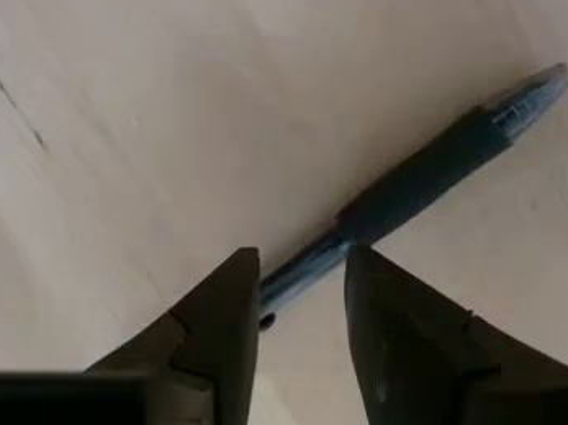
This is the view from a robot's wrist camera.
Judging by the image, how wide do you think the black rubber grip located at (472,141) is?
0.011 m
